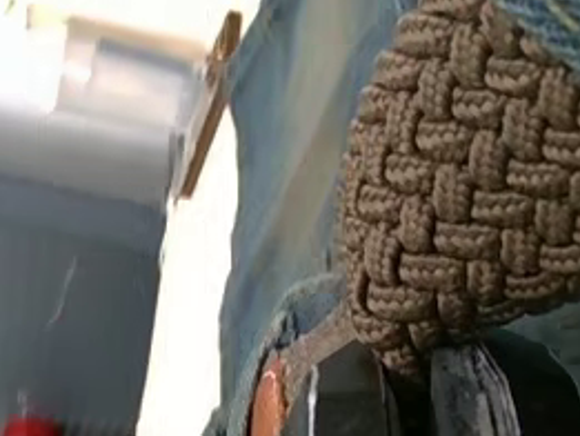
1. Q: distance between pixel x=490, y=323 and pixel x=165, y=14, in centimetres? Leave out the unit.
74.1
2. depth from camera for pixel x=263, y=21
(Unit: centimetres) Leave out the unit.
56.1
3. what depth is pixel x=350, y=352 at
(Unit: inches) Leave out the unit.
3.1
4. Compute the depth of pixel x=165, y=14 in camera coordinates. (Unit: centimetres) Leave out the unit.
78.4
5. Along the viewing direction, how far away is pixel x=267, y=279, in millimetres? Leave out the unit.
386
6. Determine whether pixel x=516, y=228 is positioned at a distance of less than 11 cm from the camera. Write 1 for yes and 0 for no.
1
